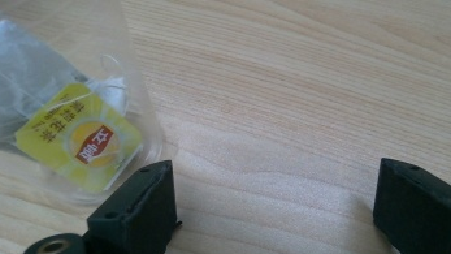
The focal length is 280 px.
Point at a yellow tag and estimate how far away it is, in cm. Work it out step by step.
Location: (77, 136)
Edge pixels: (54, 169), (108, 106)
Size in the image = √((108 - 54)² + (169 - 106)²) = 83 px
Physical size ≈ 2.7 cm
Distance from the camera = focal length · physical size / size in the image = 280 · 2.7 / 83 = 9.1 cm
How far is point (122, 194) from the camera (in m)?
0.069
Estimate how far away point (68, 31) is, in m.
0.157
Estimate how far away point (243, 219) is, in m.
0.104
